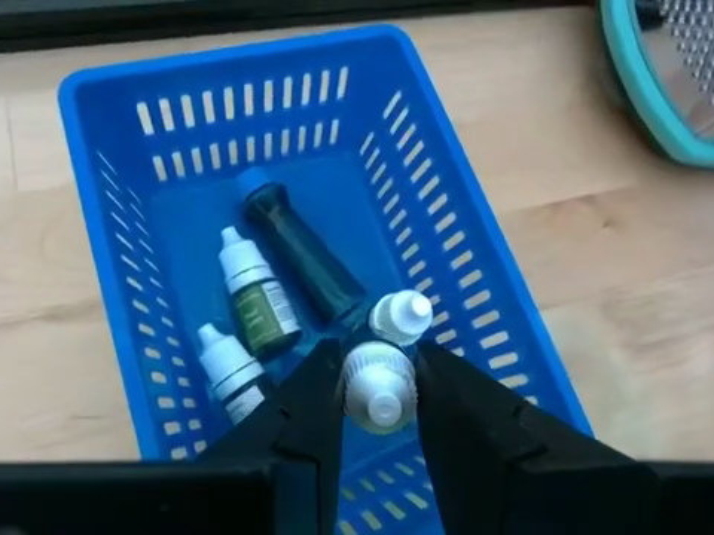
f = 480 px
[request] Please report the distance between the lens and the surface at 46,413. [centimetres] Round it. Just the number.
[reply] 16
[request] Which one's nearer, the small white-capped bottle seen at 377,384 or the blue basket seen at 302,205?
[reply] small white-capped bottle
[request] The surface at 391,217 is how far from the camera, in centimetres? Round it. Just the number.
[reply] 19
